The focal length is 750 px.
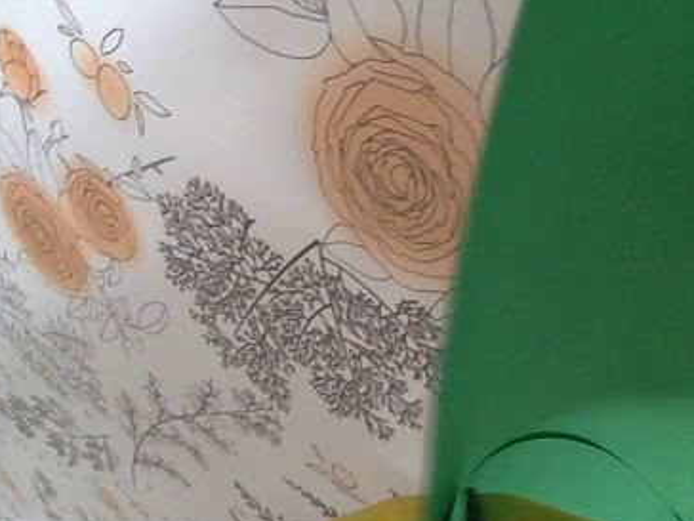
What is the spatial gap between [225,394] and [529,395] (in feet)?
0.36

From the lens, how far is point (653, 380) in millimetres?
98

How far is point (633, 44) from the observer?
0.267 feet

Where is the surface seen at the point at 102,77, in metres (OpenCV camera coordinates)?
(-0.052, -0.040, 0.167)

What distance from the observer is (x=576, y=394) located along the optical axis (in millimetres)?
107

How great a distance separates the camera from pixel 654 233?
90mm

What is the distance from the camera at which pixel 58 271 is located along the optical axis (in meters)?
0.24

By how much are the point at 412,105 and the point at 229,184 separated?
0.05m

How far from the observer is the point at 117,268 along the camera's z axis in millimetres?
209

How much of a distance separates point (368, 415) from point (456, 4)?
93 millimetres

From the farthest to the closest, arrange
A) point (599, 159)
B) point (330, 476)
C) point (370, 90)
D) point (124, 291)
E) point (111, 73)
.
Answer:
point (124, 291)
point (330, 476)
point (111, 73)
point (370, 90)
point (599, 159)

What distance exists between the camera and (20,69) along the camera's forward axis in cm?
19.0

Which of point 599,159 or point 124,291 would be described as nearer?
point 599,159

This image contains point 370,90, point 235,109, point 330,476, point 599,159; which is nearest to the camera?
point 599,159

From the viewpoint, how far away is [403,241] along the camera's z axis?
128 mm

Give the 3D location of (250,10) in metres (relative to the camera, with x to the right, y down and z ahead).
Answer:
(-0.016, -0.042, 0.126)

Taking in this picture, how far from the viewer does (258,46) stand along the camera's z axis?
12.9cm

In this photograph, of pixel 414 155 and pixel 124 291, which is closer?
pixel 414 155

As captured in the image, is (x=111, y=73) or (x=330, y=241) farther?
(x=111, y=73)

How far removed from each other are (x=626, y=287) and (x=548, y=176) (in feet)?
0.06

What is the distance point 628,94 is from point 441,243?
45 millimetres

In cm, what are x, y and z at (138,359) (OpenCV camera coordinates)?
(-6.1, 2.9, 23.1)

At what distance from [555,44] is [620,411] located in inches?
2.07
